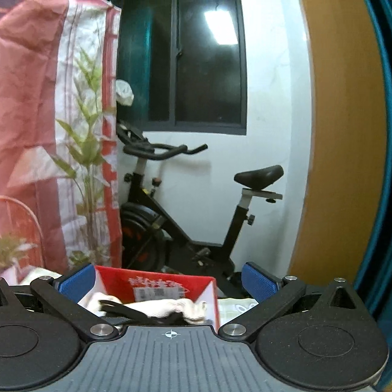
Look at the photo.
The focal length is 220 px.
Input: How far from the camera would you say the cream knitted cloth at (x=167, y=308) is?
Output: About 42.3 centimeters.
Input: What's the camera-distance offset of the red box at (x=161, y=285) beyond the black glove at (x=119, y=308)?
Output: About 12.8 centimeters.
Input: Say which is more distant from the camera: the spot at (x=217, y=130) or the spot at (x=28, y=85).
Output: The spot at (x=217, y=130).
Input: Please determine how far apart the cream knitted cloth at (x=167, y=308) and the black glove at (x=119, y=308) are.
Output: About 10.0 centimeters.
Input: Does the camera see the spot at (x=297, y=308) from a shorter distance than the spot at (x=270, y=42)? Return a boolean.
Output: True
Input: What's farther from the viewpoint: the spot at (x=294, y=298) or the spot at (x=245, y=229)?
Output: The spot at (x=245, y=229).
Input: Along the viewing direction, how far away is the spot at (x=284, y=233)?
Output: About 116.9 centimeters.
